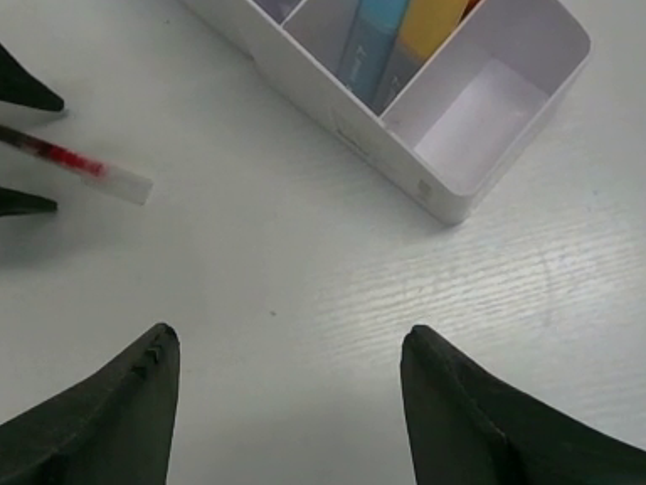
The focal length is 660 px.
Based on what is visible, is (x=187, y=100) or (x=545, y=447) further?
(x=187, y=100)

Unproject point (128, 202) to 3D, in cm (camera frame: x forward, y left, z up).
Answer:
(37.6, 11.2, 2.3)

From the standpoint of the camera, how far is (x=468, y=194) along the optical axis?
0.287 meters

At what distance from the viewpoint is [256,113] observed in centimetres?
37.7

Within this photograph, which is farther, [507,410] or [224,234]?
[224,234]

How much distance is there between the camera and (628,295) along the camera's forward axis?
0.337m

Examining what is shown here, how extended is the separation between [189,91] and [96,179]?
0.074 meters

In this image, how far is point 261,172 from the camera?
14.56 inches

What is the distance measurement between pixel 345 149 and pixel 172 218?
0.105 m

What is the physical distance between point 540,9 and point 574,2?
0.090 meters

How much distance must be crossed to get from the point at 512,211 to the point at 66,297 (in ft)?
0.821

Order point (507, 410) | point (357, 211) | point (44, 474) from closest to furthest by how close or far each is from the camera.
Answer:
1. point (44, 474)
2. point (507, 410)
3. point (357, 211)

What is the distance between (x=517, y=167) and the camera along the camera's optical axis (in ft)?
1.161

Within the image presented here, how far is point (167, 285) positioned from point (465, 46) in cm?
19.9

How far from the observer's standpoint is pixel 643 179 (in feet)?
1.135

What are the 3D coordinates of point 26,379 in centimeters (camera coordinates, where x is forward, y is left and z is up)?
(36.5, 16.7, -7.7)

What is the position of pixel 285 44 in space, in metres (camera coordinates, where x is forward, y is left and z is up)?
(0.269, 0.016, 0.081)

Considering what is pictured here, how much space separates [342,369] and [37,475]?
0.283 meters

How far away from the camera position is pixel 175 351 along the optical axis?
0.487 ft

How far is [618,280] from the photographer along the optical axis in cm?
33.8

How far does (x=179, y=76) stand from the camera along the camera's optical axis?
386 millimetres

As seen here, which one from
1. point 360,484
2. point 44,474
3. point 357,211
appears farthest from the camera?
point 357,211

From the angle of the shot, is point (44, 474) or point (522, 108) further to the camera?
point (522, 108)
